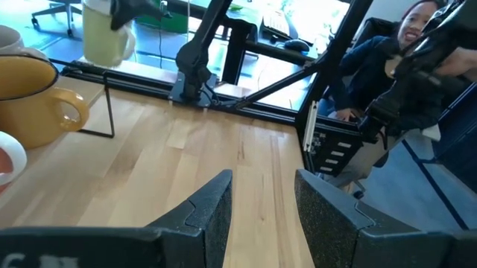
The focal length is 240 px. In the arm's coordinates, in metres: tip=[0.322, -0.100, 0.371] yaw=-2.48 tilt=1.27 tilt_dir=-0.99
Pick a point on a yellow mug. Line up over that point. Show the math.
Yellow mug: at (35, 121)
Where the gripper would land: below the picture
Gap right in the picture ≈ -0.258 m
Gap up in the picture ≈ 0.197 m
Picture right, in the arm's axes = (cos(yaw), sin(yaw)) = (cos(-2.48), sin(-2.48)) = (-0.789, -0.614)
Picture up, in the arm's axes = (-sin(yaw), cos(yaw)) = (0.614, -0.789)
Move = gap right × picture right + gap up × picture up = -0.258 × (-0.789, -0.614) + 0.197 × (0.614, -0.789) = (0.325, 0.003) m
New position = tip + move = (0.322, -0.100) + (0.325, 0.003) = (0.647, -0.097) m
Distance to move = √(0.325² + 0.003²) = 0.325 m
Lined up before moving (within 0.02 m)? 0.325 ≥ 0.02, so no
